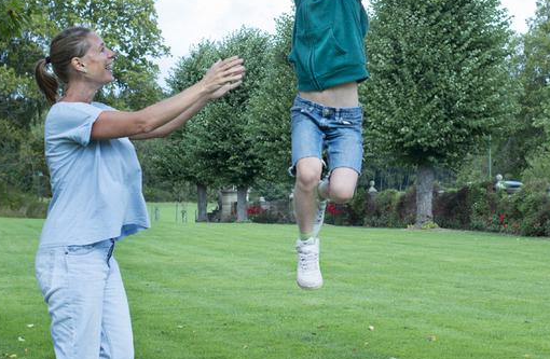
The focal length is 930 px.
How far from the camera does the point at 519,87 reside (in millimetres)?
39107

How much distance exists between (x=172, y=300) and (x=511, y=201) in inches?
989

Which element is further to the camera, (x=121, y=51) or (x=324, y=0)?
(x=121, y=51)

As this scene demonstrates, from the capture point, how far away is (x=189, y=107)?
183 inches

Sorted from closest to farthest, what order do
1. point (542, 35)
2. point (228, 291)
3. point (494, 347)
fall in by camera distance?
point (494, 347), point (228, 291), point (542, 35)

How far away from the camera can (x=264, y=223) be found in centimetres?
4644

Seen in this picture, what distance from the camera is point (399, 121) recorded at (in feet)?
121

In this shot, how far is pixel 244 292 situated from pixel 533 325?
4.69 metres

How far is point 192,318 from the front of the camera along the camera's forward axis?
38.5 ft

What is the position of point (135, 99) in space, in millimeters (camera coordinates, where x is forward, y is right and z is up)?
(48281, -7310, 4178)

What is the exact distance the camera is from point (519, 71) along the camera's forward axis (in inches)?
2694

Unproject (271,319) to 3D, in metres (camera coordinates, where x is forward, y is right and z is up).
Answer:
(11.56, -0.05, -1.74)

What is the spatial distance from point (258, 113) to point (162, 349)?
36.7 meters

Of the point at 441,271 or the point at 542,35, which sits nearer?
the point at 441,271

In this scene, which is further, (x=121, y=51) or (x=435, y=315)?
(x=121, y=51)

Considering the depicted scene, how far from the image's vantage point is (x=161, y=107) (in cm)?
469

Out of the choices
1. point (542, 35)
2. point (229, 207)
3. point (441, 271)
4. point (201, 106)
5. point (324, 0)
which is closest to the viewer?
point (201, 106)

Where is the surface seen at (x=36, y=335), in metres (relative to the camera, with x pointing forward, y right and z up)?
(10.54, -2.71, -1.78)

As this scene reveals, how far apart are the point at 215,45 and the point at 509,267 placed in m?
37.1

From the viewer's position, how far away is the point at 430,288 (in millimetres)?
14940

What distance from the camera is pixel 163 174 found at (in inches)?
2067

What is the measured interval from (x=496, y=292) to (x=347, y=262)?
5.29 metres

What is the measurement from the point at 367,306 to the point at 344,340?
2601 millimetres
